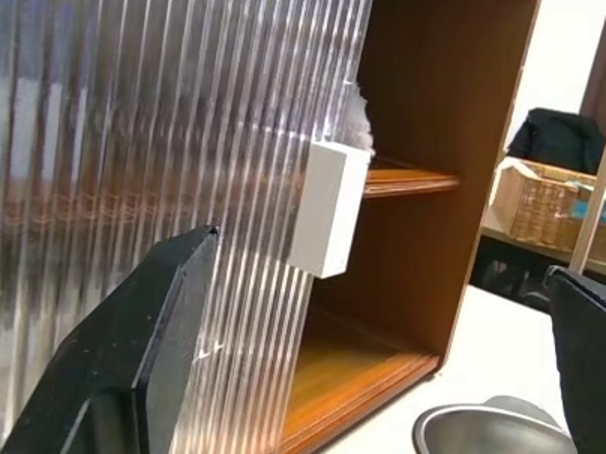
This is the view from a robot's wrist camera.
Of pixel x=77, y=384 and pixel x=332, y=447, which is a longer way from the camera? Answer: Pixel x=332, y=447.
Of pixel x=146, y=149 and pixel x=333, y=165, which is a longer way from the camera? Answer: Pixel x=333, y=165.
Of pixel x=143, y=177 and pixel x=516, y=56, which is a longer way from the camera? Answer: Pixel x=516, y=56.
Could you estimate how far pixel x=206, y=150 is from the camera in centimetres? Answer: 22.0cm.
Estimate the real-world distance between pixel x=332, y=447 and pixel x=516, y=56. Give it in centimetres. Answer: 30.8cm.
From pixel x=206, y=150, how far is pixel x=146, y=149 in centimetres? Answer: 2.7cm.
